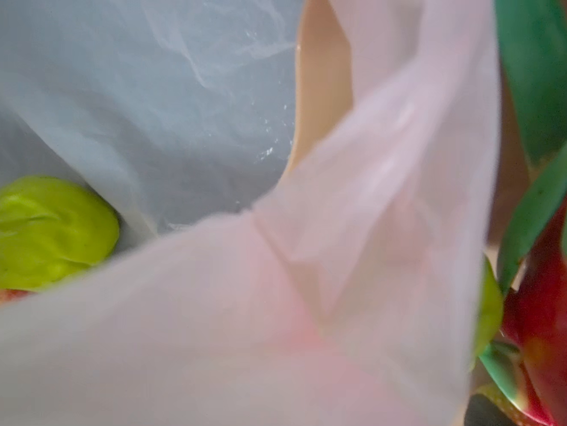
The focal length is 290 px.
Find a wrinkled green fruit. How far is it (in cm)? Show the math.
Pixel: (40, 230)
Endpoints: (8, 185), (15, 288)
Size in the image = √((15 - 8)² + (288 - 185)²) = 103 px
Actual size ≈ 5.4 cm
Distance = focal length × actual size / size in the image = 290 × 5.4 / 103 = 15.2 cm
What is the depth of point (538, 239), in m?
0.084
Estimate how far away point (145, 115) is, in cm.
16.0
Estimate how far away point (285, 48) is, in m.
0.134
